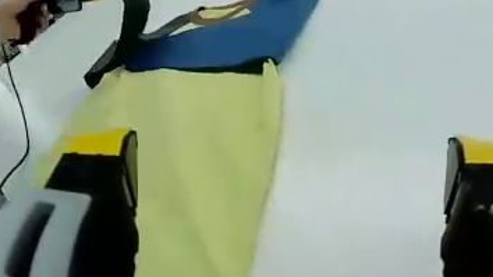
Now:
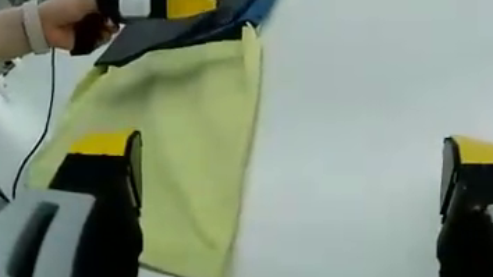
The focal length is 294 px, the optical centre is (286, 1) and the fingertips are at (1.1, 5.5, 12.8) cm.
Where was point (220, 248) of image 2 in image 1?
out of view
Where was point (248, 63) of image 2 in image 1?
[268, 102]
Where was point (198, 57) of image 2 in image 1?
[215, 85]
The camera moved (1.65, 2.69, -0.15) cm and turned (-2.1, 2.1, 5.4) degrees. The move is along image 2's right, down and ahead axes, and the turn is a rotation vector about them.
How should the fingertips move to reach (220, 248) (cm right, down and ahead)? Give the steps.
Match in image 1: out of view, so can't triangulate
Depth ≈ 11.6 cm
Right of the camera ≈ -3.6 cm
Down from the camera ≈ 13.6 cm
Offset = (right, down, depth) - fingertips = (-3.6, 13.6, 11.6) - (1.1, 5.5, 12.8) = (-4.7, 8.1, -1.2) cm
Between the fingers? no
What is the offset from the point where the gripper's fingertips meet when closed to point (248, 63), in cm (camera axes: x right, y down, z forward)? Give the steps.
Match in image 1: (268, 102)
Lens distortion: too large to triangulate
Depth ≈ 25.0 cm
Right of the camera = (x - centre x) × depth / focal length = (248 - 286) × 25.0 / 294 = -3.2 cm
Down from the camera = (y - centre y) × depth / focal length = (63 - 1) × 25.0 / 294 = 5.3 cm
Offset = (right, down, depth) - fingertips = (-3.2, 5.3, 25.0) - (1.1, 5.5, 12.8) = (-4.3, -0.2, 12.2) cm
Between the fingers? no
